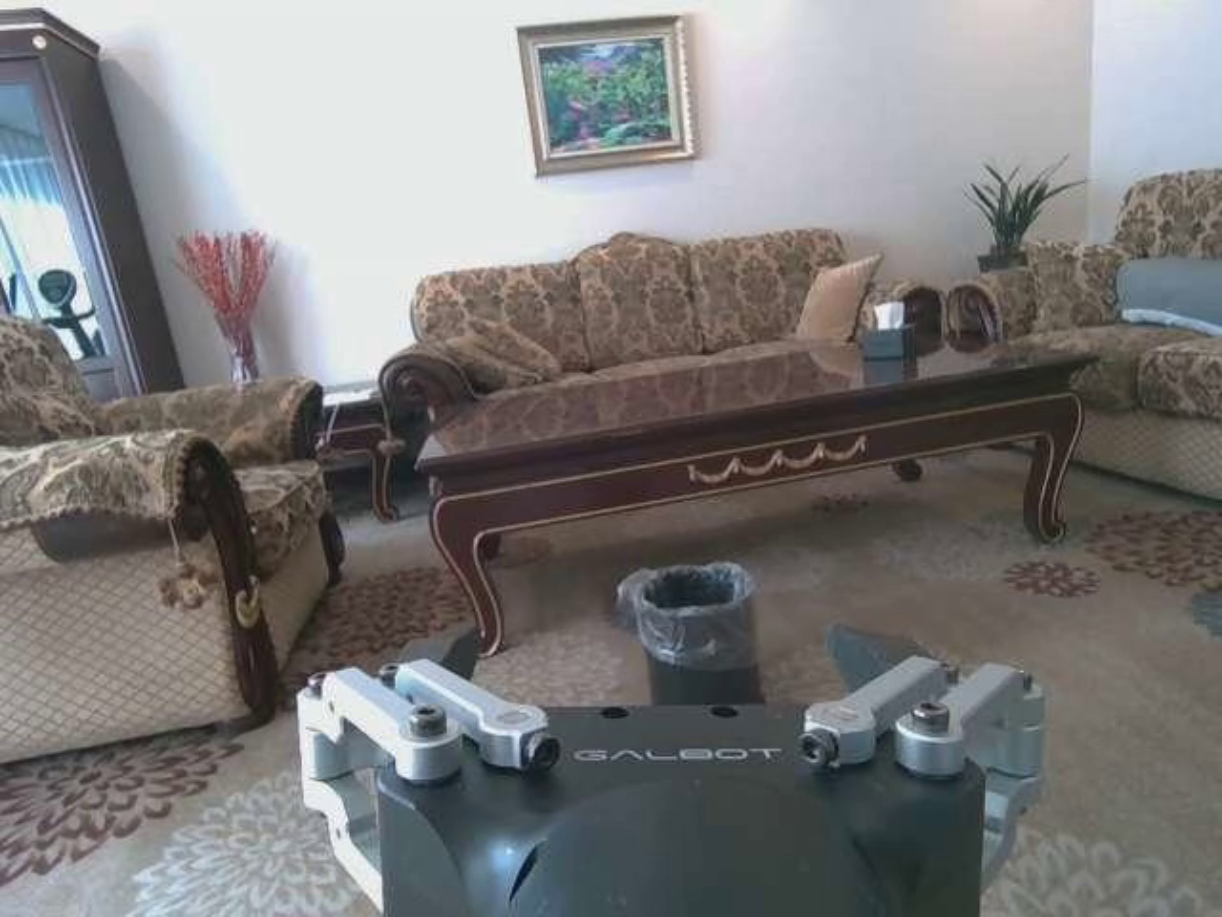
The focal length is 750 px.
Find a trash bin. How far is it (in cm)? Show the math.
Pixel: (694, 621)
Edges: (640, 640), (754, 630)
Size in pixels = √((754 - 640)² + (640 - 630)²) = 114 px
Real size ≈ 20.8 cm
Distance from the camera = focal length · real size / size in pixels = 750 · 20.8 / 114 = 136.8 cm
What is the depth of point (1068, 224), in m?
4.068
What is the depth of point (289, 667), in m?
1.893
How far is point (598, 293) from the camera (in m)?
3.480
